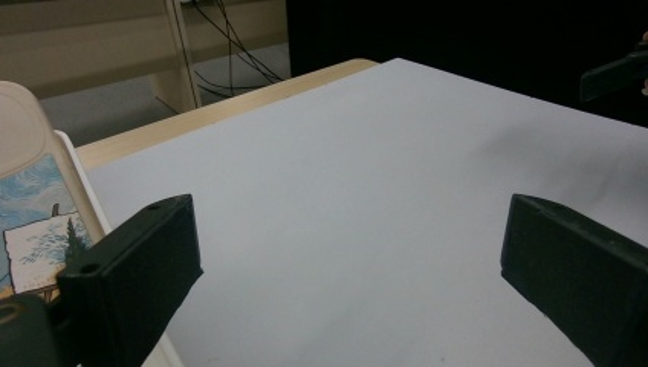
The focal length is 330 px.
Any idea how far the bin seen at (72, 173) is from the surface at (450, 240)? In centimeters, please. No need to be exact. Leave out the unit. 28
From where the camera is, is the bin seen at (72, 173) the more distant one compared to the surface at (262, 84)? No.
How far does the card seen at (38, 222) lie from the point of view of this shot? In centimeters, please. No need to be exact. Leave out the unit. 19
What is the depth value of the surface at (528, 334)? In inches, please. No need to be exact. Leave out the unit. 8
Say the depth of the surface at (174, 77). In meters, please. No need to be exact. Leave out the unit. 1.66
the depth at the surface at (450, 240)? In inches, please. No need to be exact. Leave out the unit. 11
